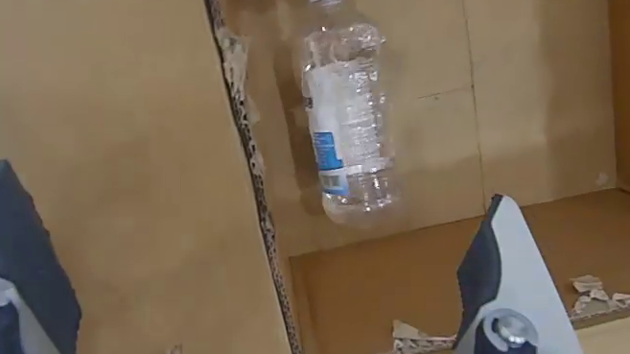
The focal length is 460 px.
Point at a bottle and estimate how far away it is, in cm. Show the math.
Position in the image: (338, 51)
Edges: (304, 98), (384, 90)
Apparent span = √((384 − 304)² + (98 − 90)²) = 80 px
True span ≈ 5.6 cm
Distance from the camera = focal length × true span ÷ apparent span = 460 × 5.6 ÷ 80 = 32.2 cm
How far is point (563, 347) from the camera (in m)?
0.088
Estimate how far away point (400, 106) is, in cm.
37.5
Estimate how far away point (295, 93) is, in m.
0.373
